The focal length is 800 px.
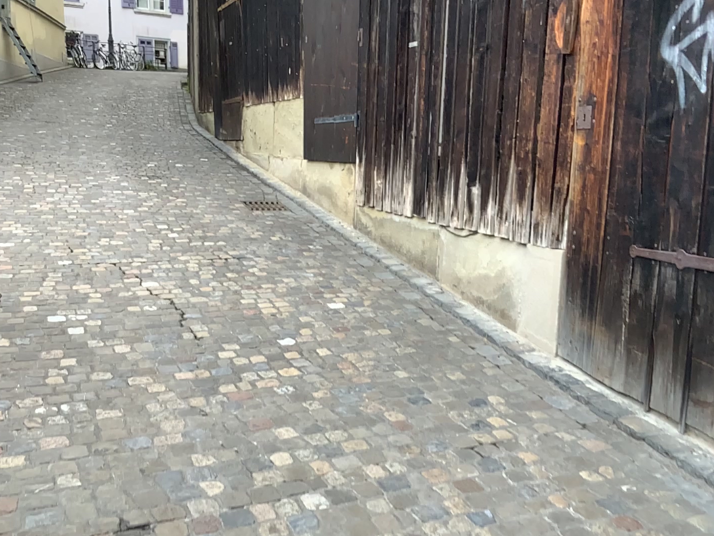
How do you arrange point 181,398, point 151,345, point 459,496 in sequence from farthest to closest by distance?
1. point 151,345
2. point 181,398
3. point 459,496

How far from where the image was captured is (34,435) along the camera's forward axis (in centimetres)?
294

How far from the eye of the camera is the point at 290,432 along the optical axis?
312 cm

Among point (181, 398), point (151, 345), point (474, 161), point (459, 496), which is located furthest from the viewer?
point (474, 161)

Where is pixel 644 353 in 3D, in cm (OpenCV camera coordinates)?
(121, 36, 342)

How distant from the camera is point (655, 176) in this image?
11.0ft

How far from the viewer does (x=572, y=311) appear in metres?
3.89

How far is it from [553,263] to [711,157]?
114 cm

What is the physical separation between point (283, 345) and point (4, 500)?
1795 millimetres

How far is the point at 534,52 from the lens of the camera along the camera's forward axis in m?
4.14

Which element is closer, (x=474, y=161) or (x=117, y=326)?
(x=117, y=326)

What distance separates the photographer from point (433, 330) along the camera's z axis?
4493 mm

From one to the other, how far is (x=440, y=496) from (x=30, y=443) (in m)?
1.50

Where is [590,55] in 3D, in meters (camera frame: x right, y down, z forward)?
(1.06, -0.96, 3.72)

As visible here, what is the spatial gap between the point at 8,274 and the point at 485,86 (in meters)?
3.07

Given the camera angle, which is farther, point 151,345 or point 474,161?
point 474,161

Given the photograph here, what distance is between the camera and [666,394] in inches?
130

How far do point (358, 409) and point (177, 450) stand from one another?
0.82 meters

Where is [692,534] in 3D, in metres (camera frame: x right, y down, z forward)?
(1.07, 0.85, 2.55)

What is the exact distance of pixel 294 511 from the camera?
256 centimetres

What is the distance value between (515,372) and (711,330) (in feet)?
3.48

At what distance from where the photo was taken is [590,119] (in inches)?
147
